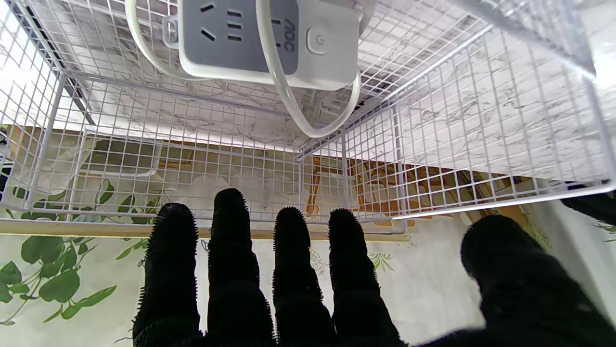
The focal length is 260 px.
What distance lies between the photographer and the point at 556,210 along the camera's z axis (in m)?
1.088

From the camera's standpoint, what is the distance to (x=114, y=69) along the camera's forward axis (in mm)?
288

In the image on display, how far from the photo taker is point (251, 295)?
9.0 cm

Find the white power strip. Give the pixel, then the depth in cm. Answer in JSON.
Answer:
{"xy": [247, 48], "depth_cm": 14.6}

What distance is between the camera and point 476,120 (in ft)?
1.320

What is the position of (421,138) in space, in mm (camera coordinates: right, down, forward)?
(218, -69, 473)

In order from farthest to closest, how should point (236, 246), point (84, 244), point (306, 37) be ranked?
point (84, 244), point (306, 37), point (236, 246)

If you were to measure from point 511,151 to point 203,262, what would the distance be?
0.713 meters

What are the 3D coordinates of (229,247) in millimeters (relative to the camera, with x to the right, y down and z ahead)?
(-27, 27, 98)

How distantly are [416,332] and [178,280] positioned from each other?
30.63 inches

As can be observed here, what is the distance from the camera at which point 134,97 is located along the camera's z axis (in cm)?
35.1

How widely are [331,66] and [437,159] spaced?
0.511 m

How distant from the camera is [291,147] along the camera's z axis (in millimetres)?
535

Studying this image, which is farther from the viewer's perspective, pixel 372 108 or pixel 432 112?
pixel 432 112

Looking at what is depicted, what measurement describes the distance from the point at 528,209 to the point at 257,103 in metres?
1.205

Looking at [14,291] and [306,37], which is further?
[14,291]

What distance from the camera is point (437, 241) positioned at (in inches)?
31.85

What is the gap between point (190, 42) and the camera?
0.454 feet
